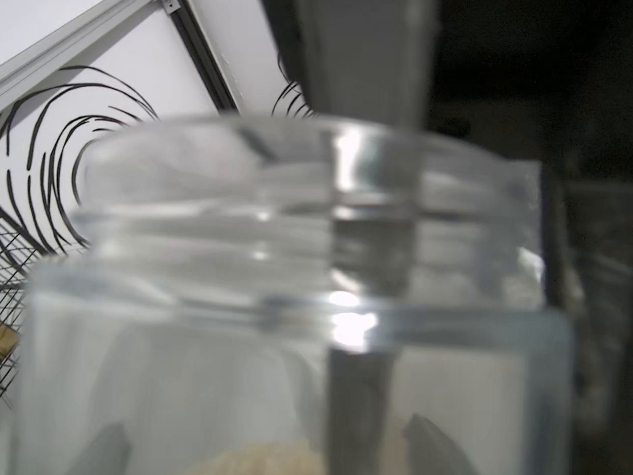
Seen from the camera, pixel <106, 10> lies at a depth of 42 cm.
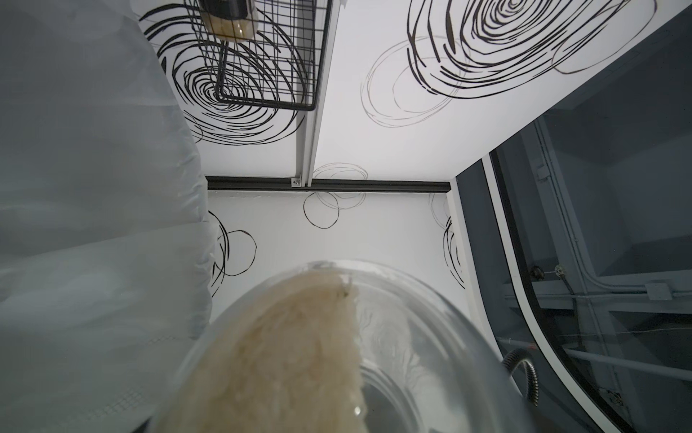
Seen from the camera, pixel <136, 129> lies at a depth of 16 cm.
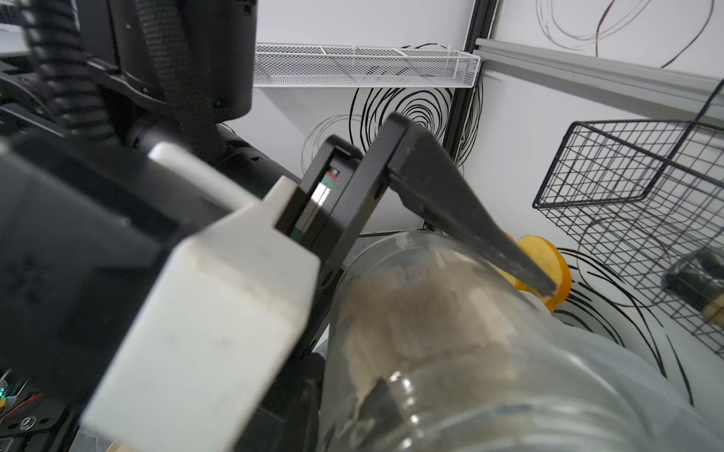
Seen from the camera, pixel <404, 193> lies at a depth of 12 cm.
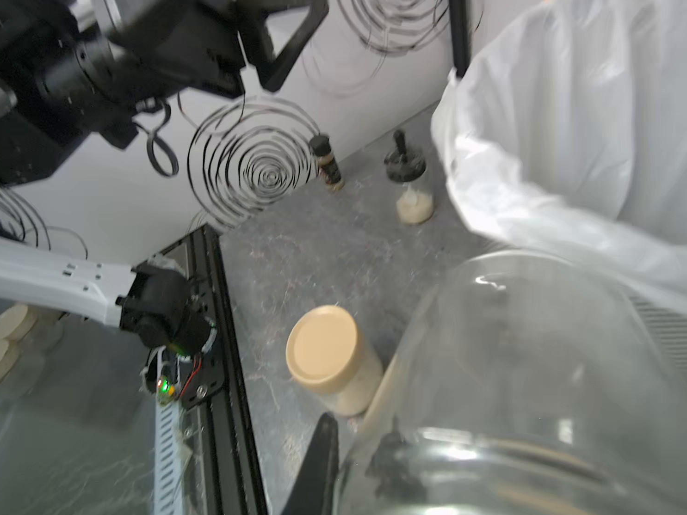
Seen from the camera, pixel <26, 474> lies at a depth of 50 cm.
